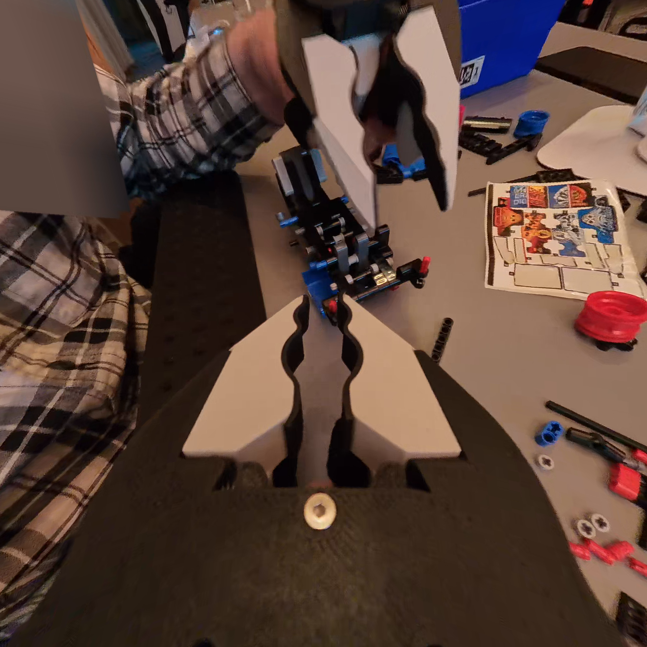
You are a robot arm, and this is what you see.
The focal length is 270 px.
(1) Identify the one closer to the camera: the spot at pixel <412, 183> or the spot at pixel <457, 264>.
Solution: The spot at pixel <457, 264>.
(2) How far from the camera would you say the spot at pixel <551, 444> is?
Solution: 15.2 centimeters.
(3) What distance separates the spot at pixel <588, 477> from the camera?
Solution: 14.8 centimeters.
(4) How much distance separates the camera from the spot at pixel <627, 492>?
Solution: 13.7 centimeters.
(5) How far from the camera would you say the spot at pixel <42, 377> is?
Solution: 15.9 centimeters.
